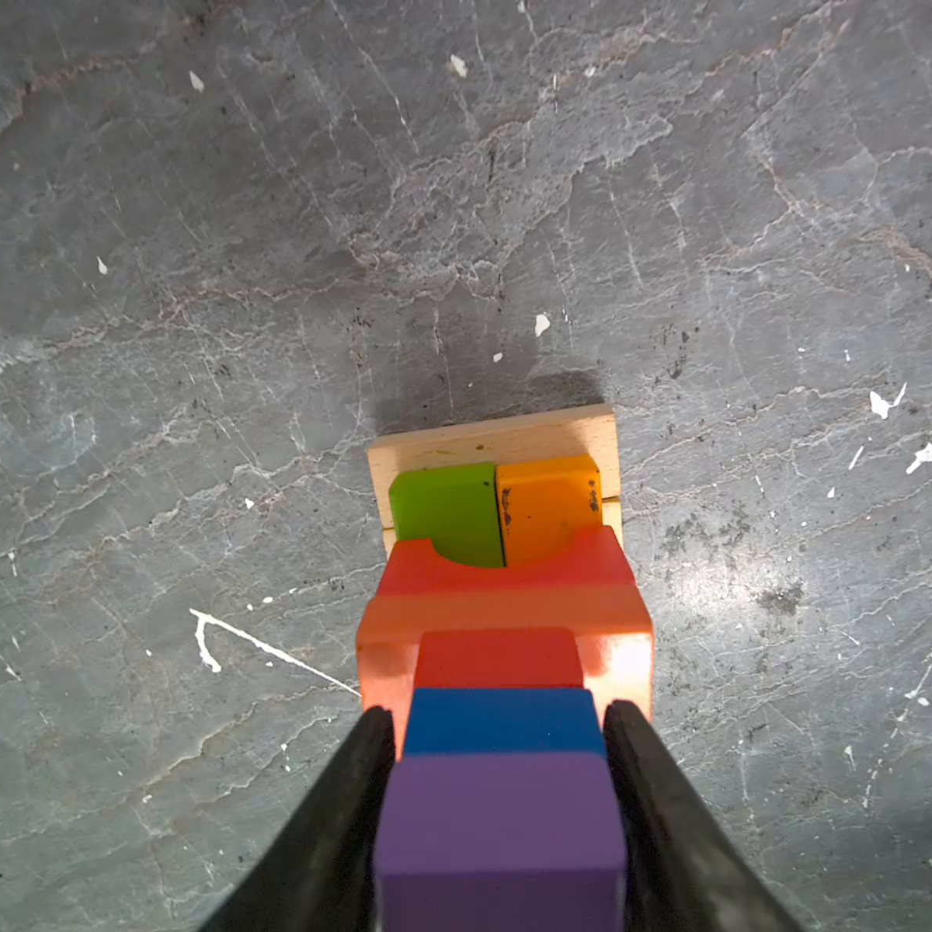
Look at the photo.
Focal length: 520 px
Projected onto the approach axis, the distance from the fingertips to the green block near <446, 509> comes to 6.1 cm.
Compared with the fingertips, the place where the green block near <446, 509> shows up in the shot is higher.
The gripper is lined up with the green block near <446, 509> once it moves 1.3 cm left and 0.7 cm up.
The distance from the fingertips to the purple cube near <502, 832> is 3.2 cm.
